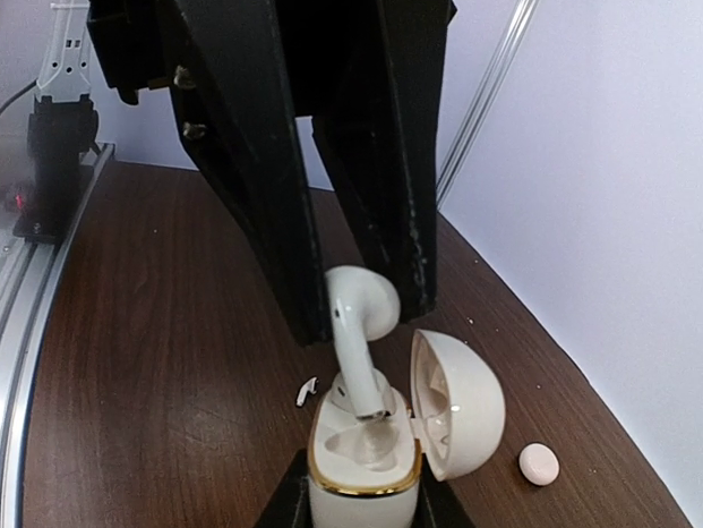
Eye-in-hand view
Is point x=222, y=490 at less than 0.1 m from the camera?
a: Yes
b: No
b: No
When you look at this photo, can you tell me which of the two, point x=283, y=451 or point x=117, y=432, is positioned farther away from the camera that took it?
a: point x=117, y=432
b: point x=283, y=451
b: point x=283, y=451
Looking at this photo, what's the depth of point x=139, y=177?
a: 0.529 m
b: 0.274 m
a: 0.529 m
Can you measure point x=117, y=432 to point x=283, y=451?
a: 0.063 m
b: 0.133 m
b: 0.133 m
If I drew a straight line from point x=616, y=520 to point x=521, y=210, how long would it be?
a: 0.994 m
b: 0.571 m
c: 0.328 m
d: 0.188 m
b: 0.571 m
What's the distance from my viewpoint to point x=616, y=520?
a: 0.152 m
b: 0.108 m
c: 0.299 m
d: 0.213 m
c: 0.299 m
